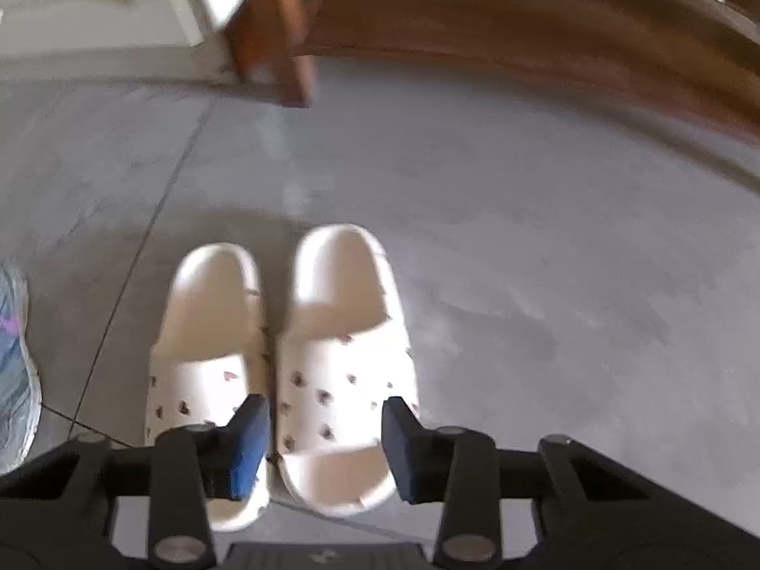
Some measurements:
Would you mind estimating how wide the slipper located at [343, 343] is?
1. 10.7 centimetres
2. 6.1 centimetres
1
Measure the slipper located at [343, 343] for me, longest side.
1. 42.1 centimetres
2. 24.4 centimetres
2
